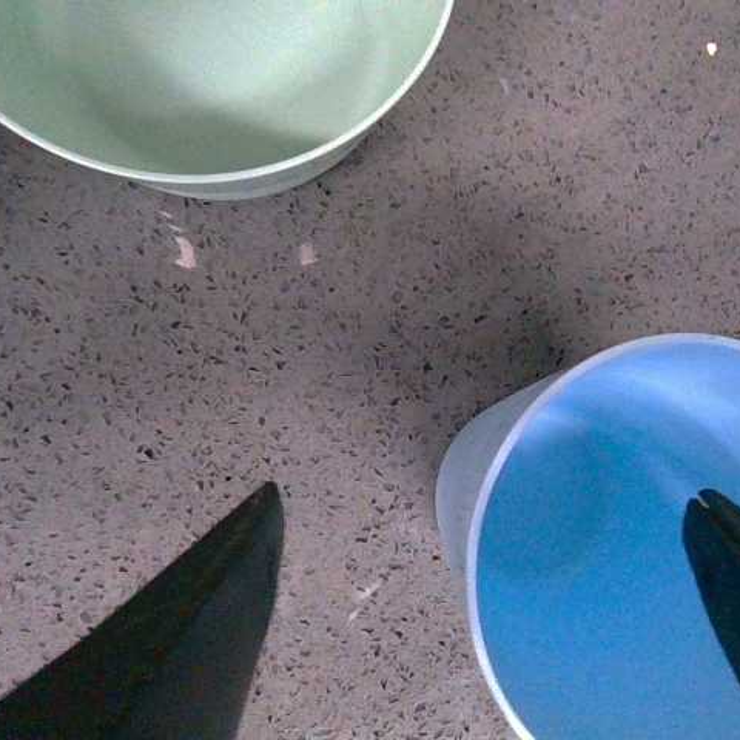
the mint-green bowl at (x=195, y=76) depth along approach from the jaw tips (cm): 11
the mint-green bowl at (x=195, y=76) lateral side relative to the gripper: left
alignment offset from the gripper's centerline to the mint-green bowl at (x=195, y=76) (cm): left by 7, then up by 6
